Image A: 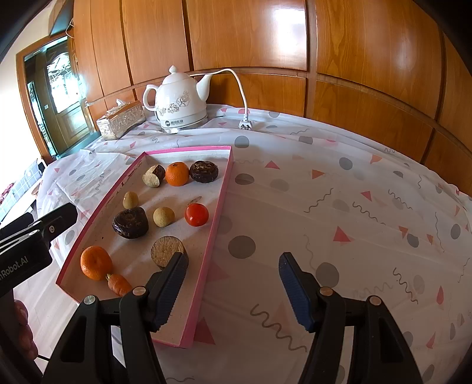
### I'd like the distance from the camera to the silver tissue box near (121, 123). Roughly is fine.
53 centimetres

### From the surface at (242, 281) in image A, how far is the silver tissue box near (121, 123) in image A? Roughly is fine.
67 centimetres

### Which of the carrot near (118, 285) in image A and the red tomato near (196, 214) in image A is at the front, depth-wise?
the carrot

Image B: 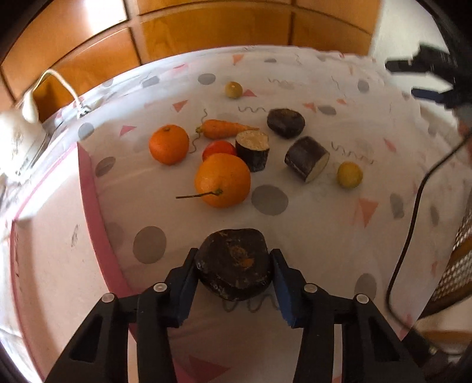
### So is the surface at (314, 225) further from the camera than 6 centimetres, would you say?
yes

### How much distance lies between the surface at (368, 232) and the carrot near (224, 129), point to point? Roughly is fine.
17 centimetres

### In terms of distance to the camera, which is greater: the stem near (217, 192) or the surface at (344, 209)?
the surface at (344, 209)

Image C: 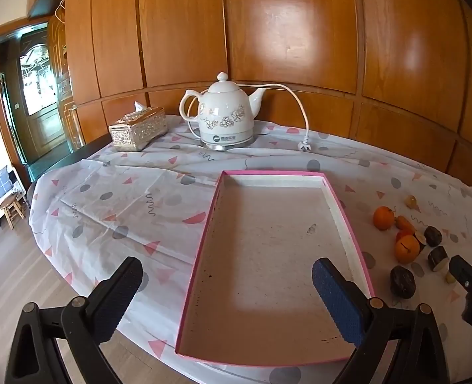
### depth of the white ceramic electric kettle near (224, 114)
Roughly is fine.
47 centimetres

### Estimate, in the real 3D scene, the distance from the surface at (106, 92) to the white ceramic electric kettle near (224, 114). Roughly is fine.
78 centimetres

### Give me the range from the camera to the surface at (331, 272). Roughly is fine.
9 centimetres

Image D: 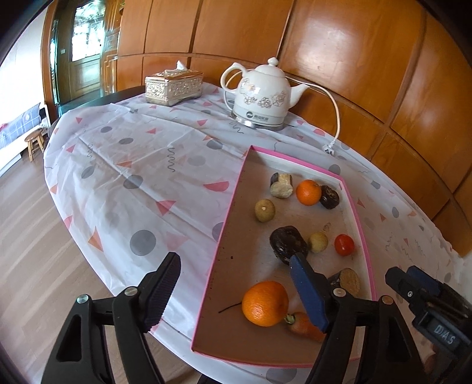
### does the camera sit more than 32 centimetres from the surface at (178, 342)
no

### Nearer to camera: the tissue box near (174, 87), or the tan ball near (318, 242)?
the tan ball

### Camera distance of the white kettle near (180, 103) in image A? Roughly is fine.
42 centimetres

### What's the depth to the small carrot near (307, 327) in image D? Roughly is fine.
13 centimetres

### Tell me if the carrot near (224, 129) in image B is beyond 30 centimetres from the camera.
no

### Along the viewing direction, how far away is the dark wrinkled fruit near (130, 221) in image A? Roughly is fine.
20 centimetres

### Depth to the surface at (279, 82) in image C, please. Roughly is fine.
53 centimetres

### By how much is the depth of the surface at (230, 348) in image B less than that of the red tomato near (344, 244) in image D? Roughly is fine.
11 centimetres

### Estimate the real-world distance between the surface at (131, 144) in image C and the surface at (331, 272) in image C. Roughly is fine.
62 centimetres

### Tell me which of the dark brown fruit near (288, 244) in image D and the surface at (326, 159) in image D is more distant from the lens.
the surface at (326, 159) in image D

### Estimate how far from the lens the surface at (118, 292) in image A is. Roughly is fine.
15 centimetres

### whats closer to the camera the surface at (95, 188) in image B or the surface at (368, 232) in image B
the surface at (368, 232) in image B

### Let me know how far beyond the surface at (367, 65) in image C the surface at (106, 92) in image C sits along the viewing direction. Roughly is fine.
42 centimetres

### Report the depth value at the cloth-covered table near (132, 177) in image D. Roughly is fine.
24 centimetres

